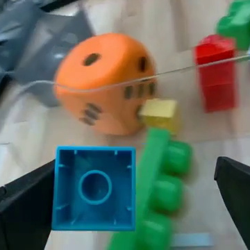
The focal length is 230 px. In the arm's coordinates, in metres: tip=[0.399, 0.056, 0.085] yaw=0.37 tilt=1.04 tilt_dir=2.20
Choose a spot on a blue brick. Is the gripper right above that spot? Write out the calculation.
Blue brick: pixel (95, 187)
Where the gripper would land: (142, 166)
Gap right in the picture ≈ -0.015 m
Gap up in the picture ≈ -0.014 m
Picture right, in the arm's axes = (cos(yaw), sin(yaw)) = (cos(0.37), sin(0.37)) = (0.932, 0.362)
Picture up, in the arm's axes = (-sin(yaw), cos(yaw)) = (-0.362, 0.932)
Move = gap right × picture right + gap up × picture up = -0.015 × (0.932, 0.362) + (-0.014) × (-0.362, 0.932) = (-0.009, -0.018) m
Goal = tip + move = (0.399, 0.056) + (-0.009, -0.018) = (0.390, 0.038) m
Length of the move = √((-0.009)² + (-0.018)²) = 0.02012 m
Lined up (within 0.02 m)? 0.02012 ≥ 0.02, so no
